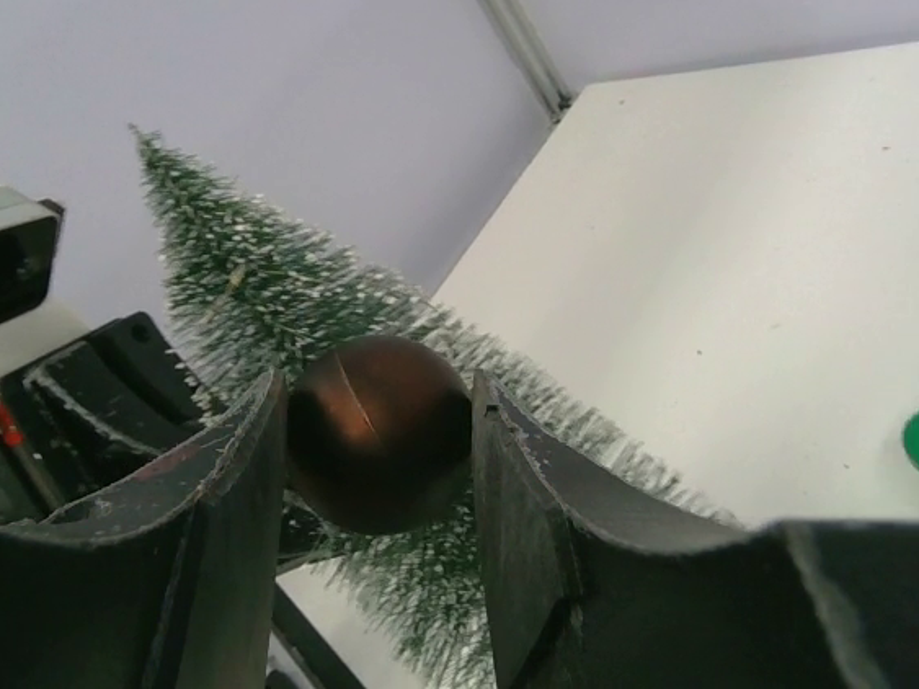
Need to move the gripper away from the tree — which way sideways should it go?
Right.

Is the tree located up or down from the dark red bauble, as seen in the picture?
Up.

